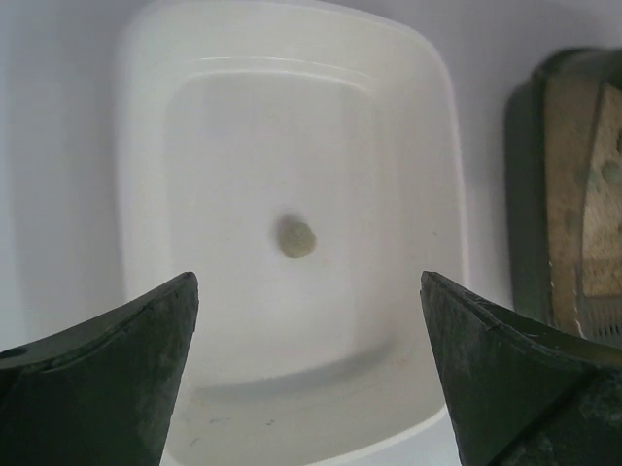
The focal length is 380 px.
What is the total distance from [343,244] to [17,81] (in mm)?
302

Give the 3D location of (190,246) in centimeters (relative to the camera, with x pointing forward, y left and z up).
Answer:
(32.9, 10.8, -1.1)

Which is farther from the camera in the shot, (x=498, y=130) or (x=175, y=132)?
(x=498, y=130)

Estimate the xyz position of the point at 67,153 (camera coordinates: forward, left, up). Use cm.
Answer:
(29.8, 19.6, 6.4)

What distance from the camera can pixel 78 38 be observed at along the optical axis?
0.990ft

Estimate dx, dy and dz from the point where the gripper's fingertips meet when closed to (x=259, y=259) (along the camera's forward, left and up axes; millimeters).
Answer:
(201, 48, -6)

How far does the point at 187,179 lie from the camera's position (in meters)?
0.329

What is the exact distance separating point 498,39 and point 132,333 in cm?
52.2

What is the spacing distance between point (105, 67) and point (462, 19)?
1.264 feet

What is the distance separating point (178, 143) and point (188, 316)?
230 mm

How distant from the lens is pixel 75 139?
11.80 inches

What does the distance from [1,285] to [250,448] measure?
0.747ft

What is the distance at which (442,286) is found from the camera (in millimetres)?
126

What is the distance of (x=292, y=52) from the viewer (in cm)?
34.5

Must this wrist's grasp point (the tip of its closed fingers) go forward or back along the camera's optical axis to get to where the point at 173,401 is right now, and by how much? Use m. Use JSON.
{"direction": "back", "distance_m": 0.026}

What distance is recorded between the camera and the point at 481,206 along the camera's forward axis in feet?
1.461

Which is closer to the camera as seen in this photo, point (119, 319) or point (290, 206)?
point (119, 319)

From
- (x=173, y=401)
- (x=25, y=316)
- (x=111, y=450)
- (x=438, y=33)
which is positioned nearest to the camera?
(x=111, y=450)

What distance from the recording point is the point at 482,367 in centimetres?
9.6

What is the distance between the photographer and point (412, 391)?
0.367 m

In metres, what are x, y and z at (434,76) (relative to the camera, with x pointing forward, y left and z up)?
(0.334, -0.108, 0.140)

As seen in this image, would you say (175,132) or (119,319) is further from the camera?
(175,132)

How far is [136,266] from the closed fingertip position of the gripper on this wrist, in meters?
0.220

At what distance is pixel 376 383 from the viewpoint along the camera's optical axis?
1.271 feet

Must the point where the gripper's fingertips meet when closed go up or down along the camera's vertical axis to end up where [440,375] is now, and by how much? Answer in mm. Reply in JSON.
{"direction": "down", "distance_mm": 30}

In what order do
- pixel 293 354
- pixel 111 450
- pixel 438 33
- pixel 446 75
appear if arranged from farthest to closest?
pixel 438 33
pixel 293 354
pixel 446 75
pixel 111 450

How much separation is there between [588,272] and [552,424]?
531 millimetres
